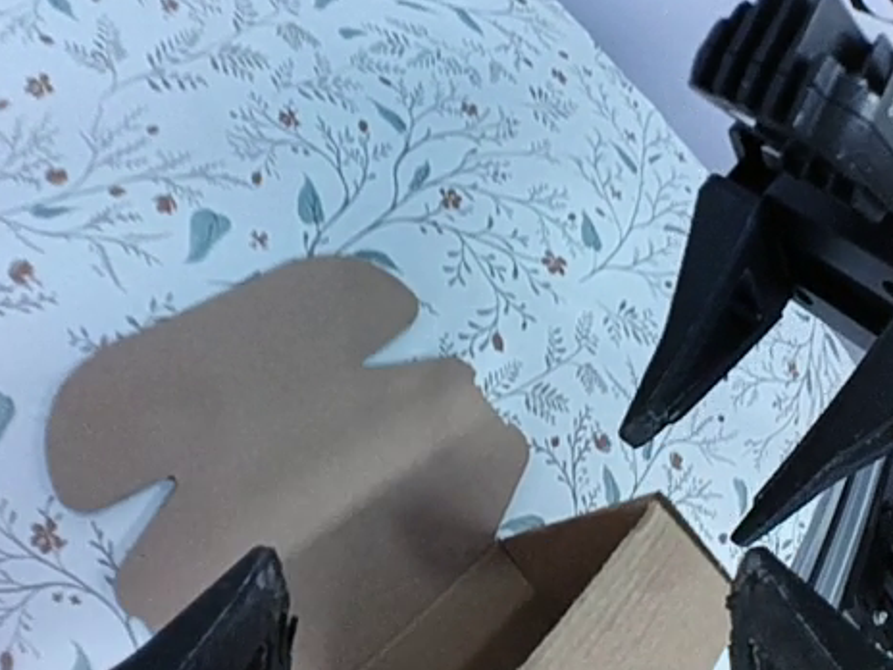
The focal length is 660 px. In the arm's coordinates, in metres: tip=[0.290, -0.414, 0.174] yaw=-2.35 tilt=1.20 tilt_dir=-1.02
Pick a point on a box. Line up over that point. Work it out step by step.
Box: at (668, 618)
Going straight down, the gripper lands at: (270, 644)
Error right in the picture ≈ 0.102 m
Error up in the picture ≈ 0.009 m
Picture right, in the arm's axes = (cos(yaw), sin(yaw)) = (cos(-2.35), sin(-2.35)) = (-0.703, -0.711)
Picture up, in the arm's axes = (-sin(yaw), cos(yaw)) = (0.711, -0.703)
Move = error right × picture right + error up × picture up = 0.102 × (-0.703, -0.711) + 0.009 × (0.711, -0.703) = (-0.065, -0.079) m
Target = tip + move = (0.290, -0.414) + (-0.065, -0.079) = (0.225, -0.493) m
Length of the move = √((-0.065)² + (-0.079)²) = 0.102 m
Already lined up (within 0.02 m)? 0.102 ≥ 0.02, so no
